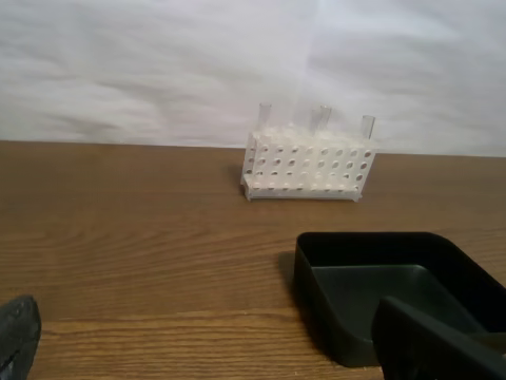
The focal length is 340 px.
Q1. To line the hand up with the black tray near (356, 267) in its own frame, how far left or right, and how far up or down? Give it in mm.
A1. To center the black tray near (356, 267) on the tool axis, the gripper moves 166 millimetres to the right and 173 millimetres down.

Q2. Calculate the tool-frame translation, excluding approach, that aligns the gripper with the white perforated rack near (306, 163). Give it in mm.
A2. Shift 132 millimetres to the right and 102 millimetres down.

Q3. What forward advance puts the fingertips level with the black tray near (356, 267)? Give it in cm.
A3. 24.0 centimetres ahead.

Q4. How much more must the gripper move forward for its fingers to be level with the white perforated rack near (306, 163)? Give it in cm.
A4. Approx. 37.8 centimetres.

